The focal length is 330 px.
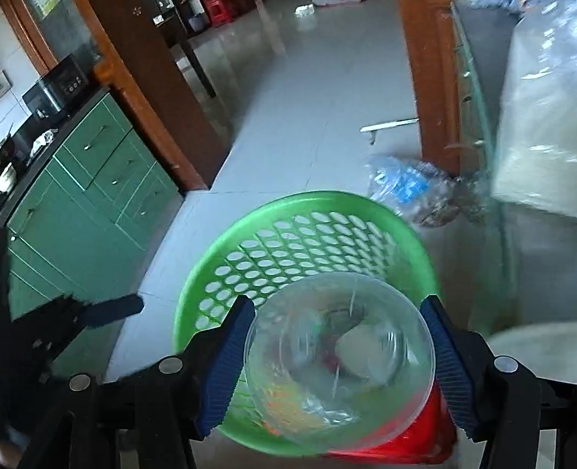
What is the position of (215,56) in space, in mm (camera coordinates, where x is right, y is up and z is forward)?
(-849, 1908, 3165)

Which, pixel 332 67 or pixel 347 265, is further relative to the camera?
pixel 332 67

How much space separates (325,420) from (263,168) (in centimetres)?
155.5

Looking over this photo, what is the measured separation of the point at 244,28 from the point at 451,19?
3727mm

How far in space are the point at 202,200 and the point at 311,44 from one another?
1.756 meters

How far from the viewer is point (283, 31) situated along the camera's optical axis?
9.774 feet

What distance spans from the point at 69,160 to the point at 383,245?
1273mm

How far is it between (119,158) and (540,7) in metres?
1.512

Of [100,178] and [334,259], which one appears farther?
[100,178]

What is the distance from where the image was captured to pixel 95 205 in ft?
4.021

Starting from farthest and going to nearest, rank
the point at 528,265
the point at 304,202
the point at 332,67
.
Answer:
the point at 332,67
the point at 304,202
the point at 528,265

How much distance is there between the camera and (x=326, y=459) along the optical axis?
30.63 inches

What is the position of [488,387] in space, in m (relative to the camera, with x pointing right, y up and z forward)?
(0.048, -0.039, 0.064)

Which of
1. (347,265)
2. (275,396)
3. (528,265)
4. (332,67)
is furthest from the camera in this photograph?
(332,67)

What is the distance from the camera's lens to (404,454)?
0.380 m

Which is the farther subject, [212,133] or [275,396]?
[212,133]

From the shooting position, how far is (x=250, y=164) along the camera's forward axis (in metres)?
1.683

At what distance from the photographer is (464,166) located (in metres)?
1.047

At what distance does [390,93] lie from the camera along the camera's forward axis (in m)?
1.632

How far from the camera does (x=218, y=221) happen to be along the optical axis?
1.507m

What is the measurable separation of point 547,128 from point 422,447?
17.26 inches

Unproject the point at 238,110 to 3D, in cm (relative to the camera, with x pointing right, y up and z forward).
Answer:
(-35.2, 83.1, 210.6)

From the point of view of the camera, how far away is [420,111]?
962 millimetres
